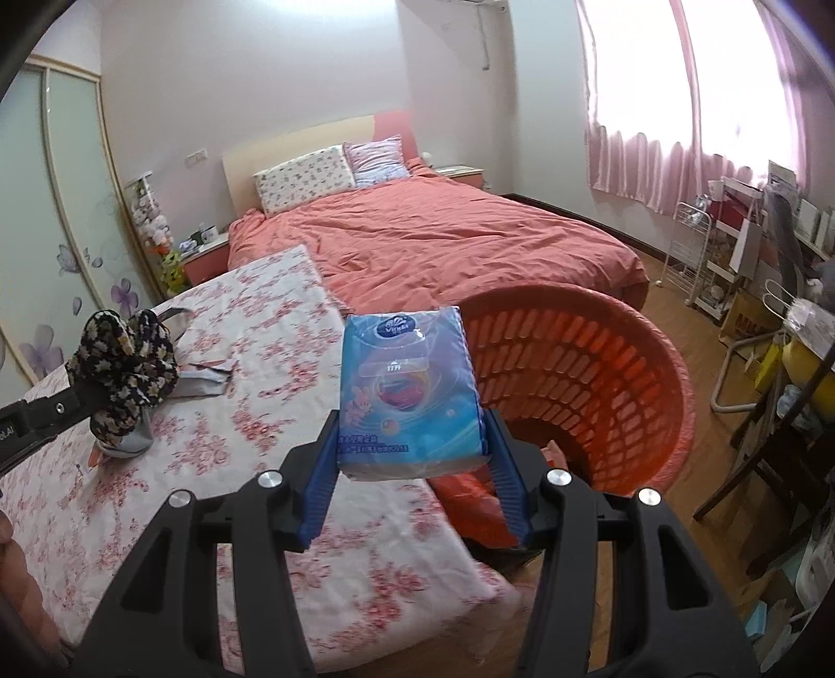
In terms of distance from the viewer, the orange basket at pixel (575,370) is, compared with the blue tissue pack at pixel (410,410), farther.
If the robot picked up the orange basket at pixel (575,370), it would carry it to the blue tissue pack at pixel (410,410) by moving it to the left in the frame.
